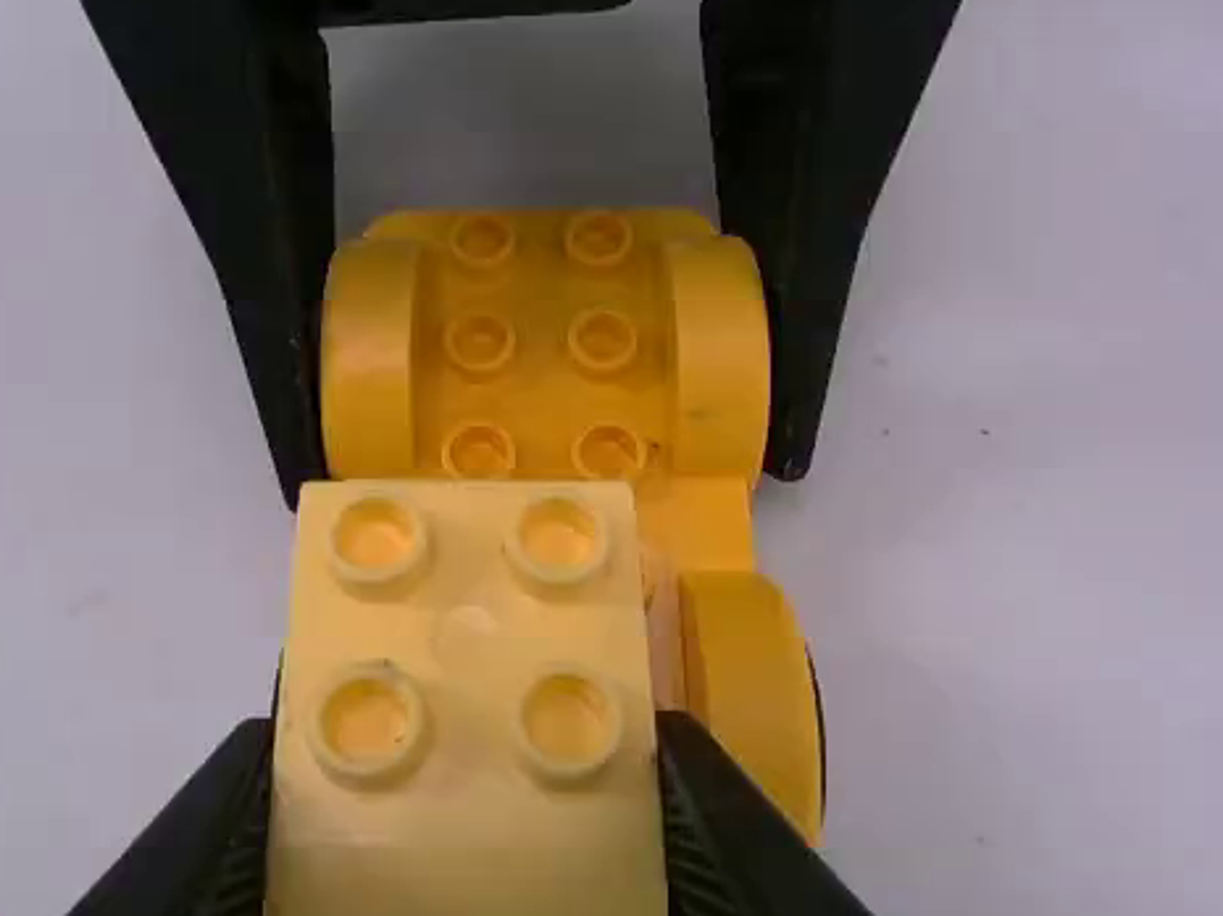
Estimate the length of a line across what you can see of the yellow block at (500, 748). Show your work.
Physical size ≈ 3.1 cm
Edges: (277, 748), (653, 748)
Size in pixels = 653 - 277 = 376 px
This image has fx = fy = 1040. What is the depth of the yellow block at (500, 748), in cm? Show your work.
Depth = focal length · physical size / size in pixels = 1040 · 3.1 / 376 = 8.6 cm
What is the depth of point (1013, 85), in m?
0.18
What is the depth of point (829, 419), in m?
0.15
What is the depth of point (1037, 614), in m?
0.14
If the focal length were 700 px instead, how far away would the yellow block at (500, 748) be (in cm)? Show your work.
Depth = focal length · physical size / size in pixels = 700 · 3.1 / 376 = 5.8 cm
